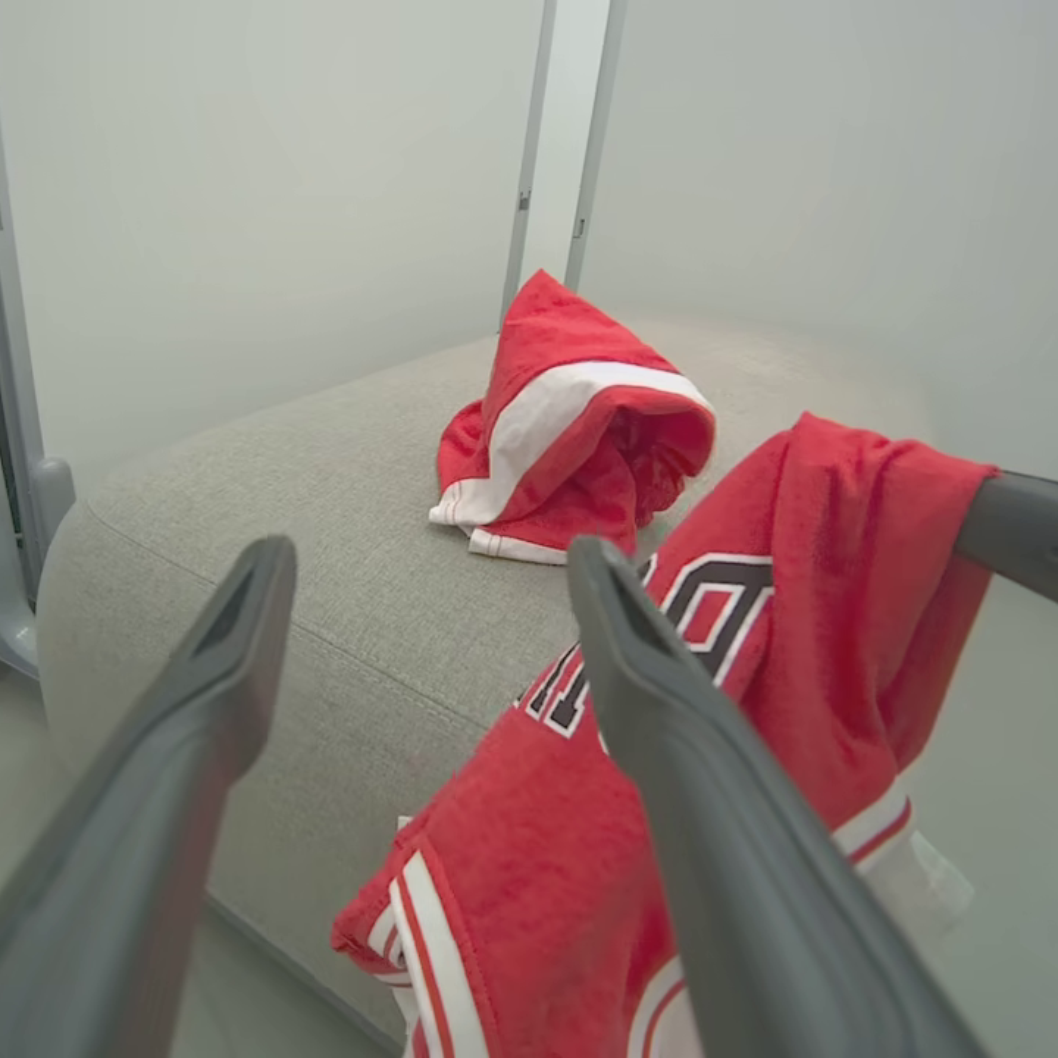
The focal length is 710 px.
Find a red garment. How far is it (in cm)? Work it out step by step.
Pixel: (569, 453)
Edges: (489, 553), (638, 340)
Apparent size = sqrt((638 - 489)^2 + (553 - 340)^2) = 260 px
True size ≈ 14.0 cm
Distance from the camera = focal length * true size / apparent size = 710 * 14.0 / 260 = 38.2 cm
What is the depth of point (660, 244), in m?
1.370
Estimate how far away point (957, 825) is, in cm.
70.2
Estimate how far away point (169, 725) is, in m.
0.072
